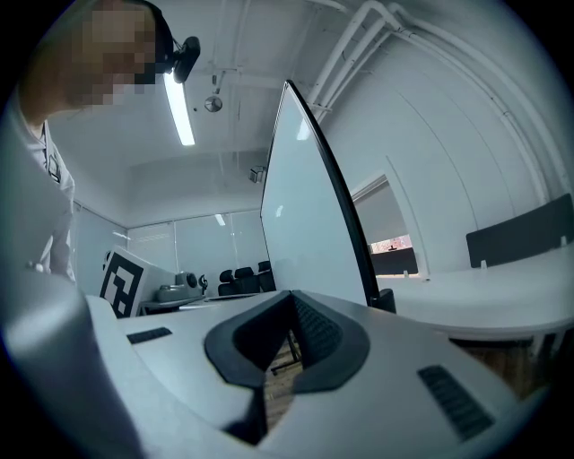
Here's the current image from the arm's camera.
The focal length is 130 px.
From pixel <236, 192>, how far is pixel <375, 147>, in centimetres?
266.4 centimetres
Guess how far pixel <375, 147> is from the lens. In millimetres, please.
1134 millimetres
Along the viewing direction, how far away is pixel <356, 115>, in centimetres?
120.4 centimetres
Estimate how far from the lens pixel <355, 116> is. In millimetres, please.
1219 millimetres
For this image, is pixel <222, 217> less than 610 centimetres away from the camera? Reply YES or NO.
YES
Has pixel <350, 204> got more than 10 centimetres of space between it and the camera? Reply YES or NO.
YES
